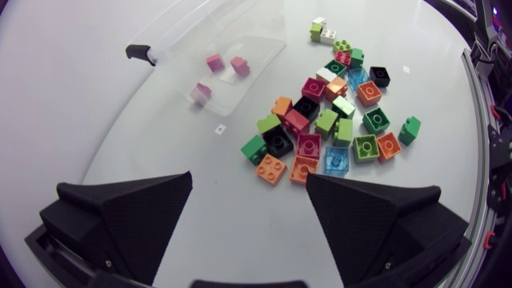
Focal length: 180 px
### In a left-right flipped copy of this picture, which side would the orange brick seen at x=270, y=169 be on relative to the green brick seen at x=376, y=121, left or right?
right

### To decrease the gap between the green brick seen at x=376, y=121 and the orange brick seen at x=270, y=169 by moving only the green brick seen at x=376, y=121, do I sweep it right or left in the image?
left

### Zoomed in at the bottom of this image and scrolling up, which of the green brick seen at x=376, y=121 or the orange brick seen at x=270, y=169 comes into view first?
the orange brick

